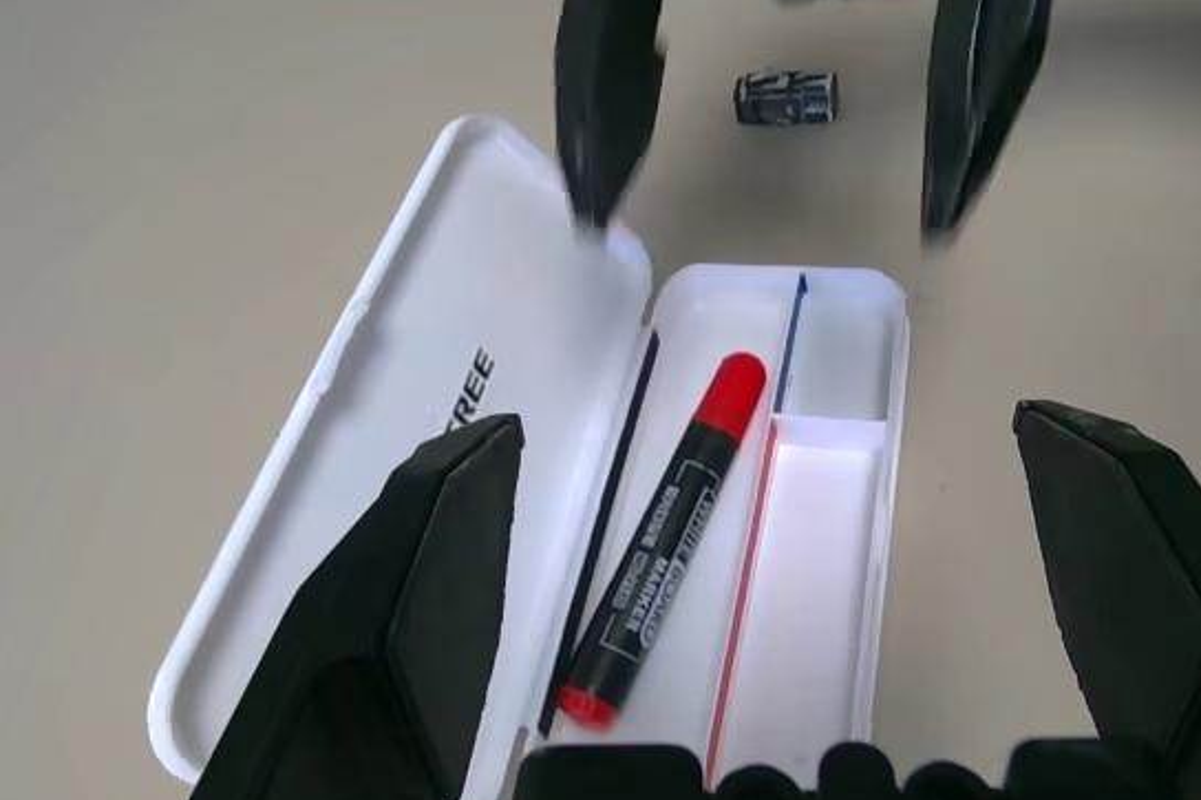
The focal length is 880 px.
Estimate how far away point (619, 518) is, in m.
0.27
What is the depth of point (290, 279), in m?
0.36
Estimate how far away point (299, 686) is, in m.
0.07
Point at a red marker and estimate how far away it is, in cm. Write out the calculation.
Position in the image: (663, 542)
Opposite edges: (577, 726), (751, 353)
Size in pixels = √((751 - 577)² + (726 - 353)²) = 412 px
True size ≈ 12.7 cm
Depth = focal length × true size / size in pixels = 880 × 12.7 / 412 = 27.1 cm
